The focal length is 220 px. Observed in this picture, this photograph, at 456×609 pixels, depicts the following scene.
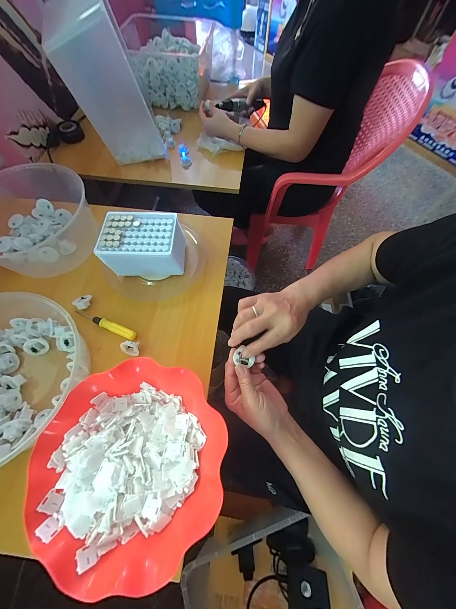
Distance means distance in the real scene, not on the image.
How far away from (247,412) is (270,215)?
0.701 meters

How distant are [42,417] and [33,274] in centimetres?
27.8

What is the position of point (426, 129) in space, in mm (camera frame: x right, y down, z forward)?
(1450, -1275, 1619)

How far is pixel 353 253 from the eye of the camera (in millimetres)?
412

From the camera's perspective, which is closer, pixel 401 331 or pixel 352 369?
pixel 401 331

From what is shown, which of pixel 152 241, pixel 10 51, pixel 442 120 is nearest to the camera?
pixel 152 241

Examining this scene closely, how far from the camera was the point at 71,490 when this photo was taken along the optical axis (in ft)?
0.854

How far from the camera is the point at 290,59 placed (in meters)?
0.549

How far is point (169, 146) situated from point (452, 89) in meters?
2.095

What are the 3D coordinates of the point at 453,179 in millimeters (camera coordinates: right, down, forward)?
(1648, -915, 1621)

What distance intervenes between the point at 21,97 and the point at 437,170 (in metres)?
2.434

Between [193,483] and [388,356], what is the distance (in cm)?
28.9

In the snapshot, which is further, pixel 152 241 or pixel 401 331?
pixel 152 241

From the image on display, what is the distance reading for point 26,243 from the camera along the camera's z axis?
0.448 m

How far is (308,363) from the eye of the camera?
1.626 ft

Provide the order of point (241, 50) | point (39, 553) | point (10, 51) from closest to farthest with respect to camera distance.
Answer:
1. point (39, 553)
2. point (10, 51)
3. point (241, 50)

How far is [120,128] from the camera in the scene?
21.66 inches

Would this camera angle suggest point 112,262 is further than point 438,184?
No

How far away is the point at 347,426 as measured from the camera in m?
0.300

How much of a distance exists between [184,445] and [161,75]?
0.969 meters

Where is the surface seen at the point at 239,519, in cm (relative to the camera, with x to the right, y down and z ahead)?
(2.8, 53.4, 55.2)

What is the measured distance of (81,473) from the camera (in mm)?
259

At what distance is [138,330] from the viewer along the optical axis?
39.3cm
